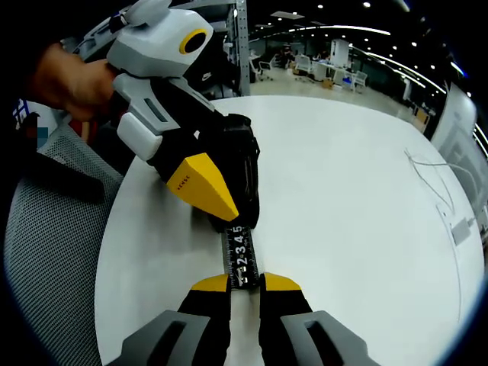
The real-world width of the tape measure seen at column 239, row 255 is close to 2 cm.
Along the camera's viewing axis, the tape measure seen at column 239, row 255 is 12 cm out.
